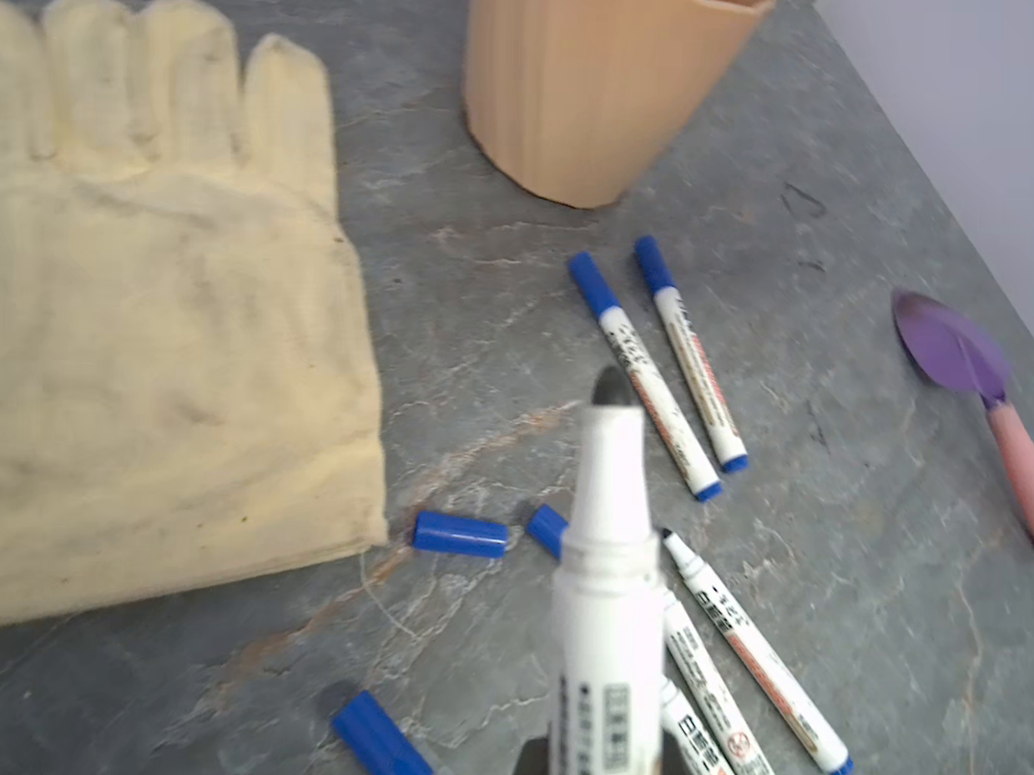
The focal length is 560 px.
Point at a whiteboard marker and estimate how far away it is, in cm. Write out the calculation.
Position in the image: (617, 329)
Edge pixels: (577, 255), (712, 497)
Size in pixels = √((712 - 577)² + (497 - 255)²) = 277 px
Real size ≈ 13.6 cm
Distance from the camera = focal length · real size / size in pixels = 560 · 13.6 / 277 = 27.5 cm
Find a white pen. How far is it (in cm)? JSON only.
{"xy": [763, 663], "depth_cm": 24.6}
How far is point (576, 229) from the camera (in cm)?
31.9
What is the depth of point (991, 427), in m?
0.402
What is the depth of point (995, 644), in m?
0.334
